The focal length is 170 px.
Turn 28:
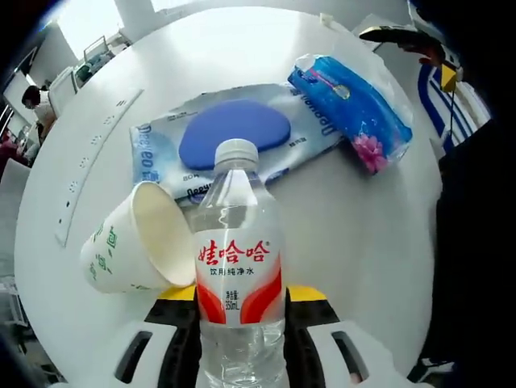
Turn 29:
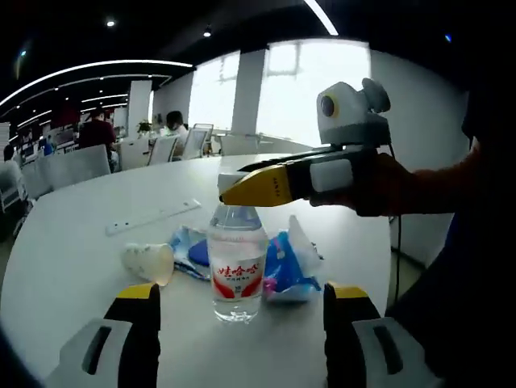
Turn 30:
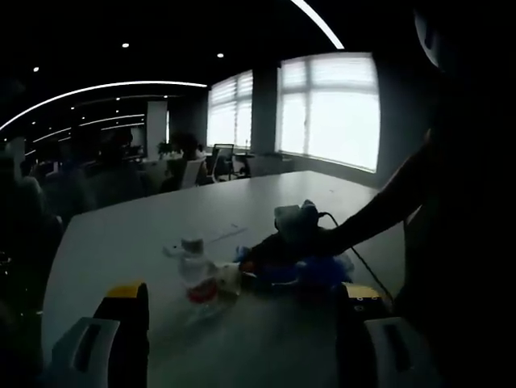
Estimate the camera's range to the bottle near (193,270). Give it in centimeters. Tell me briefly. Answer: I'd say 23.2 cm.
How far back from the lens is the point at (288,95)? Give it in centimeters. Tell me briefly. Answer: About 226.7 cm.
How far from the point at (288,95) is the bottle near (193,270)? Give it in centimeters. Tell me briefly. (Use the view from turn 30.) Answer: 281.5 cm or so.
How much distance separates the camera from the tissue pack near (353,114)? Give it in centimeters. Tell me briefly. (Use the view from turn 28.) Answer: The tissue pack near (353,114) sits about 11.2 cm away.
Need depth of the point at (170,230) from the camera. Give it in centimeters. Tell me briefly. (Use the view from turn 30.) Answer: 55.1 cm, roughly.
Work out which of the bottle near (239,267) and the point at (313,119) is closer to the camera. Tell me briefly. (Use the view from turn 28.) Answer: The bottle near (239,267) is nearer.
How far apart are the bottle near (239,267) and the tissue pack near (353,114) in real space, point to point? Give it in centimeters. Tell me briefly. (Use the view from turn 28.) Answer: Roughly 14.5 cm.
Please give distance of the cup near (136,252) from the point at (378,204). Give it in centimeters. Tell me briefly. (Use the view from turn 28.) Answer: roughly 19.9 cm
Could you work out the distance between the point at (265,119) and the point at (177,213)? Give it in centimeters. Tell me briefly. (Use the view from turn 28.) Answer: Somewhere around 11.8 cm.
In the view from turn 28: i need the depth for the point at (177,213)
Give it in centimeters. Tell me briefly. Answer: Depth: 12.6 cm.
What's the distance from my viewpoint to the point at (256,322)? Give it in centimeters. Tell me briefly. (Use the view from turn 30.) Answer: Somewhere near 26.4 cm.
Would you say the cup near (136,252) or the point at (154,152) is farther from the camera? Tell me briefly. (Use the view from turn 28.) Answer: The point at (154,152), by depth.
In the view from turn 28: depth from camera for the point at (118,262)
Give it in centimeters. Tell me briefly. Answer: Depth: 7.5 cm.
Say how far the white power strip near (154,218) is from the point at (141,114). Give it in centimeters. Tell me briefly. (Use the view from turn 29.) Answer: Around 515.0 cm, point to point.
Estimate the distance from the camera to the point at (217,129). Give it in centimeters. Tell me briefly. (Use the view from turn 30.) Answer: Roughly 383.9 cm.
